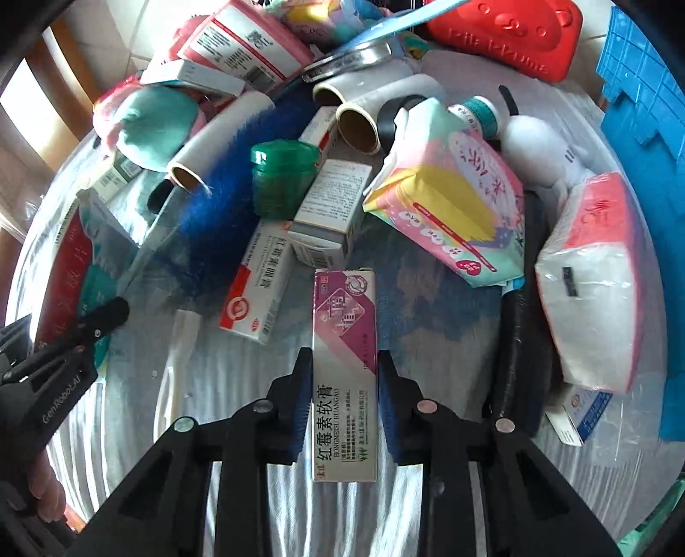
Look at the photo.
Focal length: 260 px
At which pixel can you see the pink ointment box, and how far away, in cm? (345, 343), 11.4 centimeters
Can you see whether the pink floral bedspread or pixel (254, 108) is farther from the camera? No pink floral bedspread in view, so I can't say.
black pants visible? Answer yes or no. No
